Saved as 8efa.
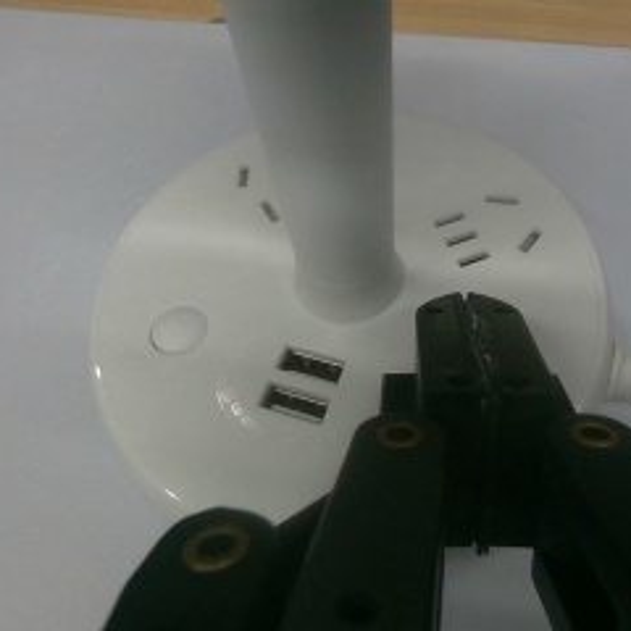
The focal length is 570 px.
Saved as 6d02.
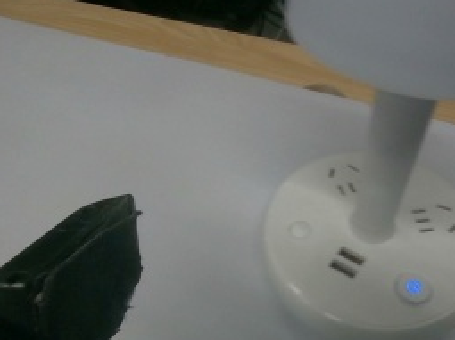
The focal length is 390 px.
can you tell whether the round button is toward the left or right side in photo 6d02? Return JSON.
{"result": "right"}

